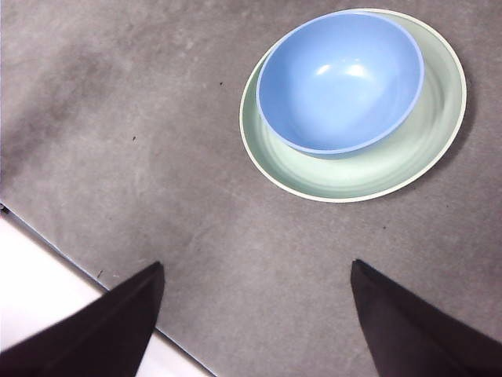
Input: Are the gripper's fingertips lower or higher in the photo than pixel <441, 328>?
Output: The gripper's fingertips are higher in the photo.
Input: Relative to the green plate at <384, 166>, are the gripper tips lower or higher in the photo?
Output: The gripper tips are lower in the photo.
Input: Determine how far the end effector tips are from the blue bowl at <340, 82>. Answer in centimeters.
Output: Around 29.0 centimeters to the blue bowl at <340, 82>.
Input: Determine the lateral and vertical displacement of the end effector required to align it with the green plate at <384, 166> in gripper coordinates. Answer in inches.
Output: Shift 4.5 inches right and 1.0 inches down.
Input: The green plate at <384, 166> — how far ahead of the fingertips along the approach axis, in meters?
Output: Roughly 0.199 meters.
